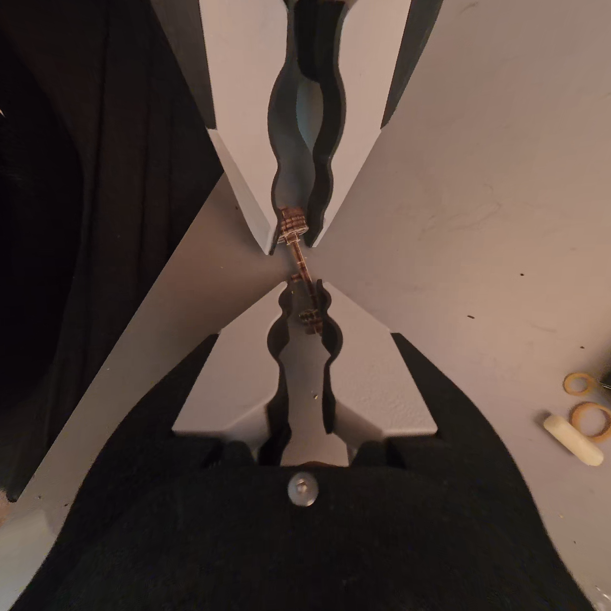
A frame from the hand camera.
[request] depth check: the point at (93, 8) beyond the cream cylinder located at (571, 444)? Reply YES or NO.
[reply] YES
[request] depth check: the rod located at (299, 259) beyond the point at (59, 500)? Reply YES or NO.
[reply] NO
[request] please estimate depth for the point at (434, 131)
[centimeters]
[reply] 14.4 centimeters
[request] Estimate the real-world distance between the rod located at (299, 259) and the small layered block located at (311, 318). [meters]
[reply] 0.035 meters
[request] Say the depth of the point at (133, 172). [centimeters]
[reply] 17.2 centimeters
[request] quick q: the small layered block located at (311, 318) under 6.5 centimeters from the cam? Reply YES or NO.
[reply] NO
